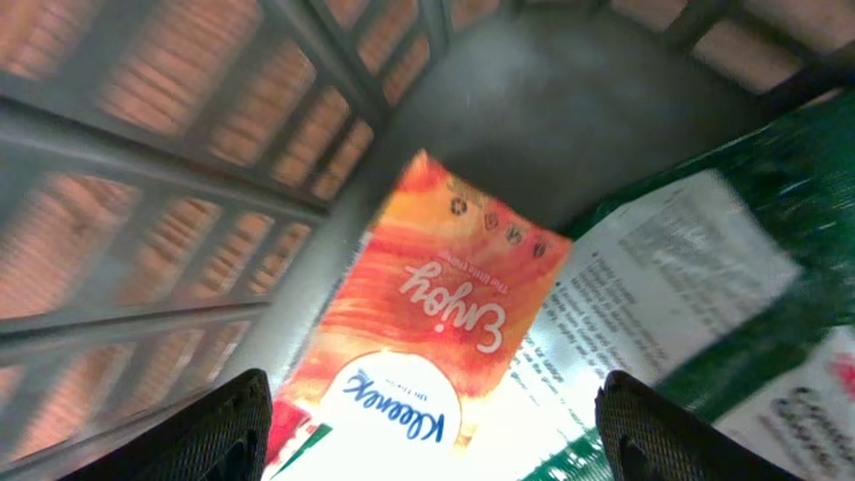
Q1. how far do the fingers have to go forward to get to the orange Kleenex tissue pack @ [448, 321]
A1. 2.5 cm.

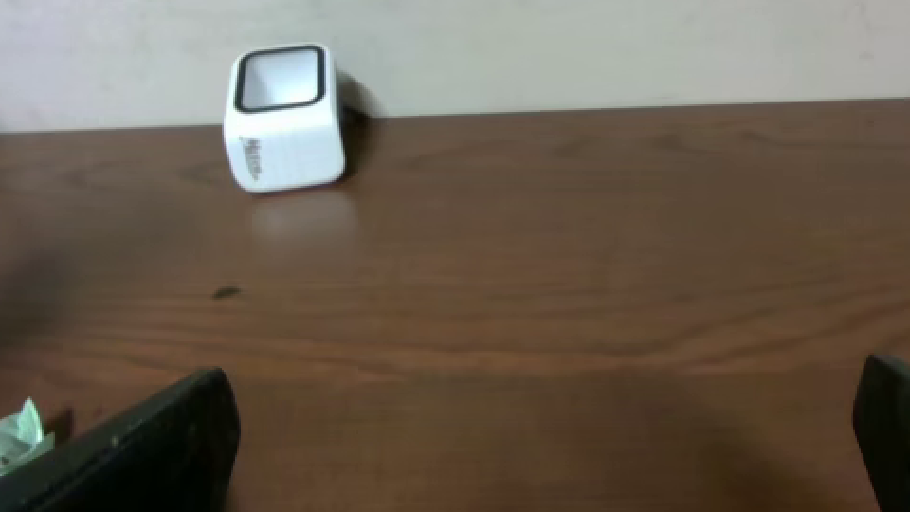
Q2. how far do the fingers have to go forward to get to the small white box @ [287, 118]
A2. 37.5 cm.

